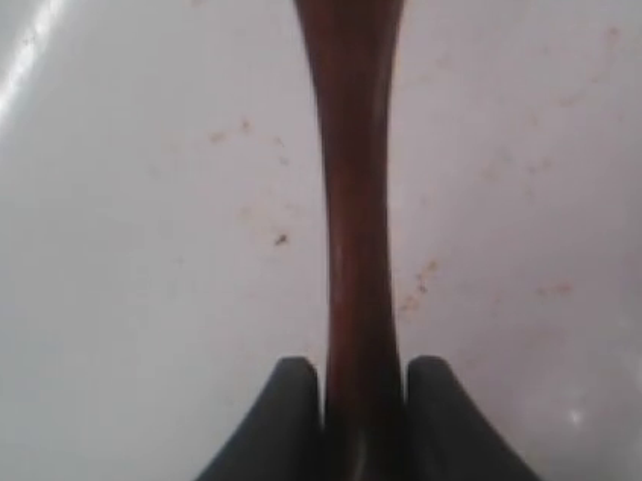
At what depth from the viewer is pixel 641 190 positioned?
0.470ft

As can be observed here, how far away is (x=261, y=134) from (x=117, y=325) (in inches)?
1.92

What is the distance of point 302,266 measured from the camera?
0.148 meters

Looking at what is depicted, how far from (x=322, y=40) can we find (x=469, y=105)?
2.14 inches

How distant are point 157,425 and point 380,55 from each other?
9.6 centimetres

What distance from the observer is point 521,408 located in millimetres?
152

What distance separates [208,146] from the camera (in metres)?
0.145

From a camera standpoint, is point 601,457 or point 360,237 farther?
point 601,457

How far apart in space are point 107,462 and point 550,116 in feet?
0.373

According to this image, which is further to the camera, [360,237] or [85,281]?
[85,281]

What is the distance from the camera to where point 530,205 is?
0.145 meters

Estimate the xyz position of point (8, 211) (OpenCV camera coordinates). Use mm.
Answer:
(-61, -6, 150)

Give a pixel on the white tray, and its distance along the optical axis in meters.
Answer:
[97,219], 0.149 meters

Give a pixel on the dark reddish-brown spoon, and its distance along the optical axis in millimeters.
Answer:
[346, 144], 100 millimeters

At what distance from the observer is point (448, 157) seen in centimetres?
14.3

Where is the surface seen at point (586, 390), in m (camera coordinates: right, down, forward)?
(0.054, 0.031, 0.151)

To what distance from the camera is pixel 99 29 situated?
0.464 ft

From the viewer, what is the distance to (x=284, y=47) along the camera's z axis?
0.463 feet

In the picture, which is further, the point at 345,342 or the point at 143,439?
the point at 143,439
